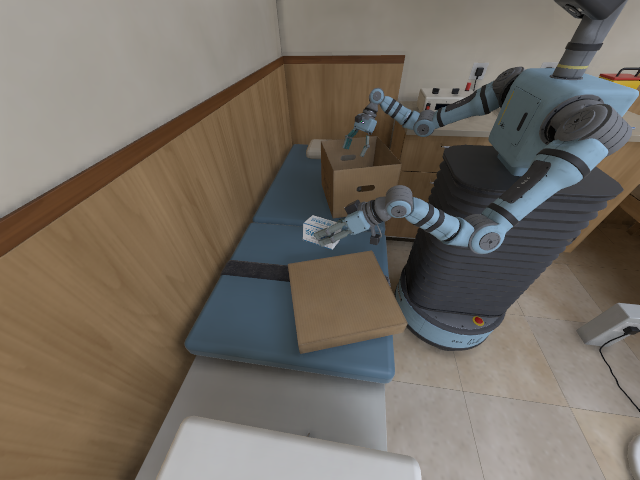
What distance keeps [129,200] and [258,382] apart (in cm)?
60.0

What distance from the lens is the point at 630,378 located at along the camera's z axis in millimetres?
1153

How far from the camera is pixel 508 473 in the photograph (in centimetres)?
93.1

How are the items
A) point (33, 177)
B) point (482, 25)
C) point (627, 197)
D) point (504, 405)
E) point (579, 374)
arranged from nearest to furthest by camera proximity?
point (33, 177) → point (504, 405) → point (579, 374) → point (482, 25) → point (627, 197)

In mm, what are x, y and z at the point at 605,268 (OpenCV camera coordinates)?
(1900, 190, 1624)

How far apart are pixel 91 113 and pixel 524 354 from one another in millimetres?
1863

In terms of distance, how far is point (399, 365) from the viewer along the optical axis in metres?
1.218

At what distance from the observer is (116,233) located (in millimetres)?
530

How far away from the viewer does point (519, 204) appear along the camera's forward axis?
565 millimetres

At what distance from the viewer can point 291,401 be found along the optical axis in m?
0.694

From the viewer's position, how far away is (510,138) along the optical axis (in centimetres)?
71.8

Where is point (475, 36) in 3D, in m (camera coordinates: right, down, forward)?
(0.843, -1.103, 1.322)

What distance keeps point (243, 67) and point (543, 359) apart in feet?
6.490

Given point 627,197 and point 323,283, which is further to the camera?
point 627,197

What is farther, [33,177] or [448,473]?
[448,473]

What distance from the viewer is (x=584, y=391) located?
3.671 feet

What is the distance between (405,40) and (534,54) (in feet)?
2.306

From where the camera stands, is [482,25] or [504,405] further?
[482,25]

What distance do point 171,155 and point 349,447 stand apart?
77.4 centimetres

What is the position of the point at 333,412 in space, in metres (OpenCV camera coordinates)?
(0.037, 0.475, 0.672)

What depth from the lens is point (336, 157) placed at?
1274 mm

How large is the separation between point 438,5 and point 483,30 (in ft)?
0.915

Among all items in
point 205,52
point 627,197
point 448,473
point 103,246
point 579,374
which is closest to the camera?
point 103,246
